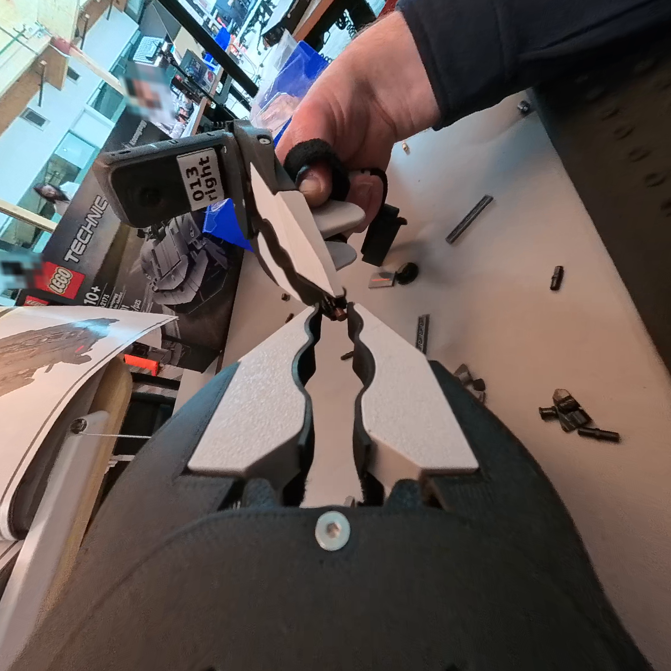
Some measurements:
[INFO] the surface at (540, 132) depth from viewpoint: 9 inches
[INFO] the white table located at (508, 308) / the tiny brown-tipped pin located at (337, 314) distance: 5 inches
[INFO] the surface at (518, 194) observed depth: 9 inches
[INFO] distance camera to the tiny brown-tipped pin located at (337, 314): 6 inches
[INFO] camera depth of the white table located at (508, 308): 8 inches
